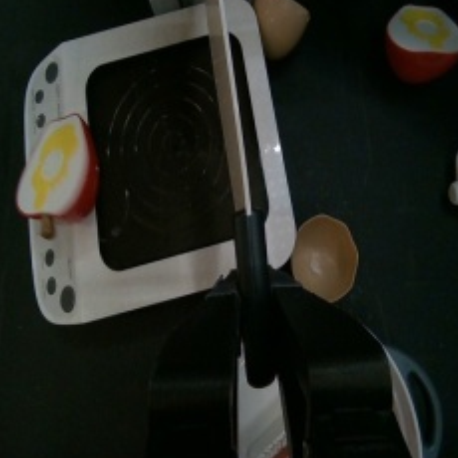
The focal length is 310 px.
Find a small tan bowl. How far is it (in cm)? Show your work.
Location: (325, 255)
Edge pixels: (293, 250), (357, 265)
Size in the image = sqrt((357 - 293)**2 + (265 - 250)**2) = 66 px
Real size ~ 4.2 cm
Depth = focal length * real size / size in the image = 310 * 4.2 / 66 = 19.7 cm
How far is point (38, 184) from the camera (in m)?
0.200
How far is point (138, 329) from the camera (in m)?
0.217
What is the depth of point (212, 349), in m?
0.077
